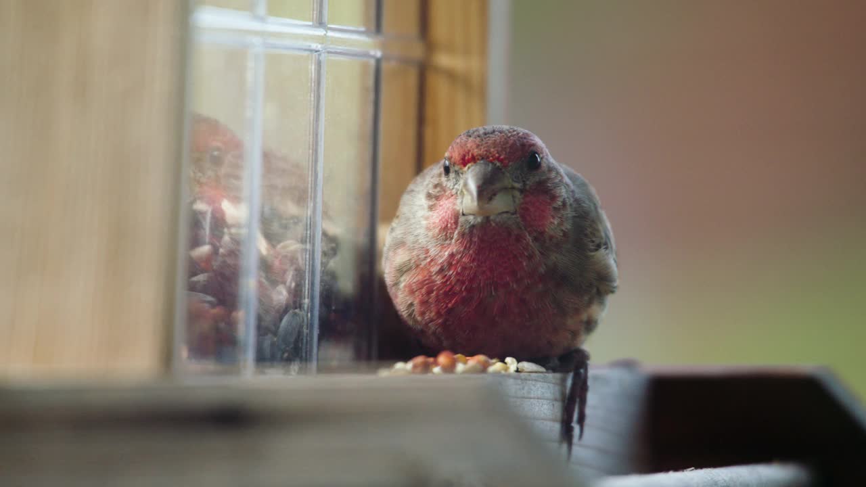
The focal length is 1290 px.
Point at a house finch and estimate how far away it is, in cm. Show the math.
Position in the image: (503, 256)
Opposite edges: (445, 154), (580, 430)
Size in pixels = sqrt((580 - 445)^2 + (430 - 154)^2) = 307 px
Physical size ≈ 8.2 cm
Distance = focal length * physical size / size in pixels = 1290 * 8.2 / 307 = 34.5 cm
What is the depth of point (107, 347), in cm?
24.0
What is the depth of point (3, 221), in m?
0.244
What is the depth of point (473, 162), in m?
0.342
